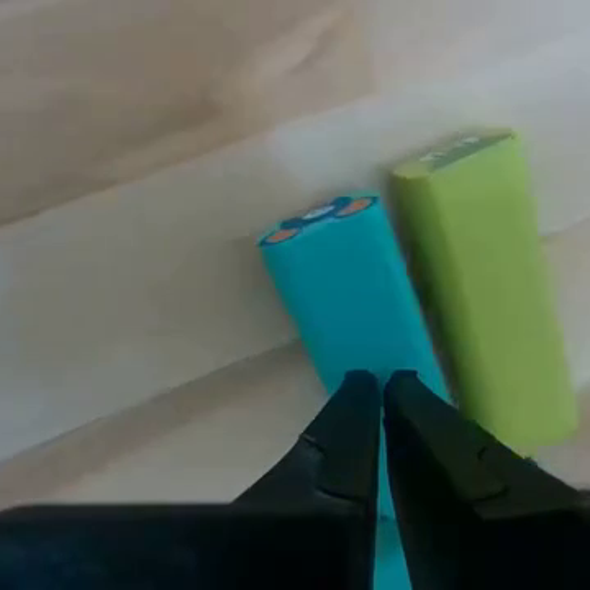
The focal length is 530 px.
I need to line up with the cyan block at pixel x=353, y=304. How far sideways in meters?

Left 0.006m

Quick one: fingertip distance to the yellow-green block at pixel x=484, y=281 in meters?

Around 0.032m

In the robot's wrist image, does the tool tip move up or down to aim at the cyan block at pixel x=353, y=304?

Up

